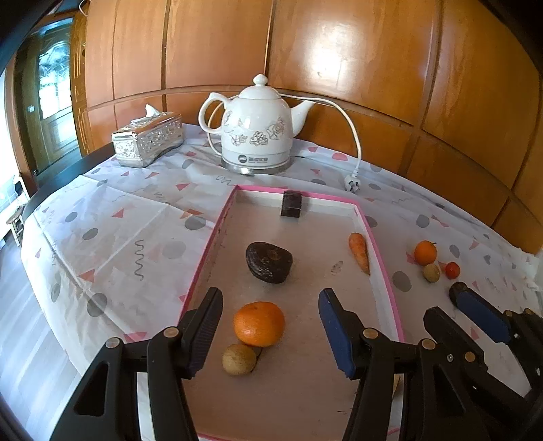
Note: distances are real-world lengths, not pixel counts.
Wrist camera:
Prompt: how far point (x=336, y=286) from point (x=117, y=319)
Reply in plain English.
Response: Best guess: 227 mm.

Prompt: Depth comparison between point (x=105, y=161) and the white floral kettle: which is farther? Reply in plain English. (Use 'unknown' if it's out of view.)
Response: Point (x=105, y=161).

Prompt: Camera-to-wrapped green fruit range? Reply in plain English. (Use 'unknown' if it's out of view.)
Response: unknown

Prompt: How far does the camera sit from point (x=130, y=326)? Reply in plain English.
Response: 150 mm.

